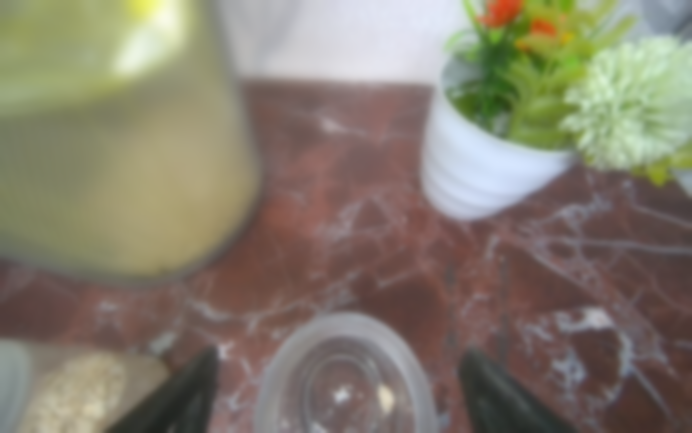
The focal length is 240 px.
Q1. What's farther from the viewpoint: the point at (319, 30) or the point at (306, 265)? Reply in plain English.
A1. The point at (319, 30) is further away.

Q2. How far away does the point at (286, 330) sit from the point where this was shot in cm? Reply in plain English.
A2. Close to 21.4 cm.

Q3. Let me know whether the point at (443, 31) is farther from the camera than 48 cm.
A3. No

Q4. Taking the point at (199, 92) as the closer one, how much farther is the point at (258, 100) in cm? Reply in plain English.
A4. Looks like 21.9 cm.

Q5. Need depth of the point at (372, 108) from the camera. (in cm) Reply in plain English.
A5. About 36.1 cm from the camera.

